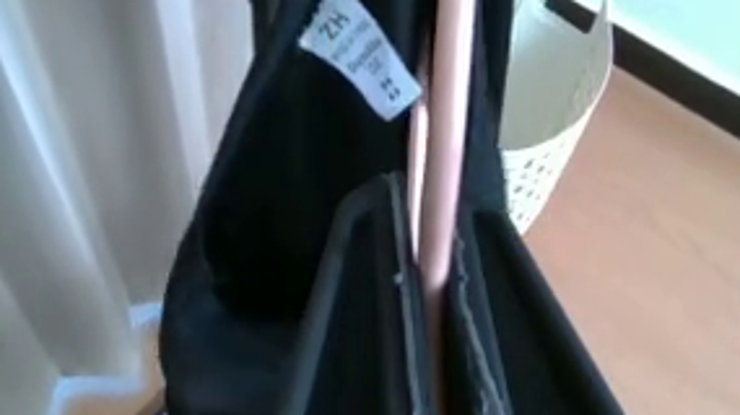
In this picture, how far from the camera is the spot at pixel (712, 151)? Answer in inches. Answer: Around 65.0 in.
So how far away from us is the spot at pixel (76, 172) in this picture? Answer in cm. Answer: Approximately 94.2 cm.
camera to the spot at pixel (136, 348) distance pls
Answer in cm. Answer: It's 129.1 cm away.
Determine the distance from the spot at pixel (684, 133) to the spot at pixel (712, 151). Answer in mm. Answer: Around 64 mm, point to point.
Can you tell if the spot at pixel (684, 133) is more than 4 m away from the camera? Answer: no
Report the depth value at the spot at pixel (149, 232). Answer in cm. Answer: The camera is 116.4 cm from the spot at pixel (149, 232).
